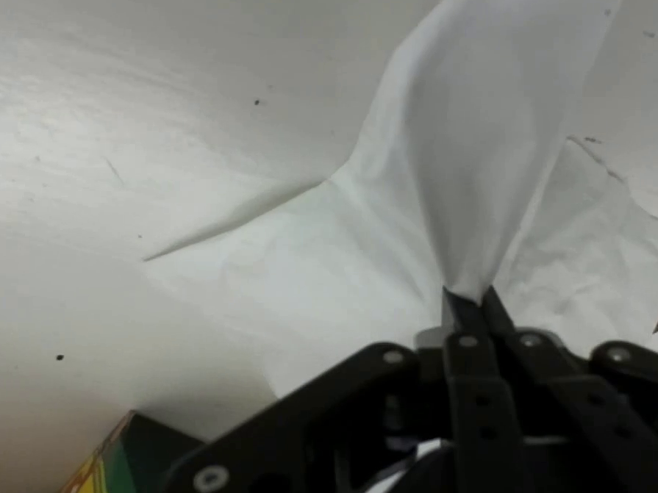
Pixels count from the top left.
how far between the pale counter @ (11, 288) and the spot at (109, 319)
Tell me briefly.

It's about 0.033 meters.

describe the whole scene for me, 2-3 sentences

A black mechanical gripper comes in from the bottom and holds a bunched-up piece of thin white sheet material. The sheet is spread over a pale, slightly glossy surface with a few dark specks on it. In the lower left corner, part of a dark box-like object with green and yellow on it is visible.

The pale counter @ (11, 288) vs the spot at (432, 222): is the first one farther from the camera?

yes

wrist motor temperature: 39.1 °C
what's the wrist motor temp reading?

The wrist motor temperature reads 39.1 °C.

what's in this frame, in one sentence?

A black gripper is pinching a thin white sheet, like tissue or paper, above a pale surface.

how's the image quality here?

It's a bit soft and low in contrast, with white material on a pale background.

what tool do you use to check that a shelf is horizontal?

A spirit level

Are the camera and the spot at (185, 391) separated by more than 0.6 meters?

no

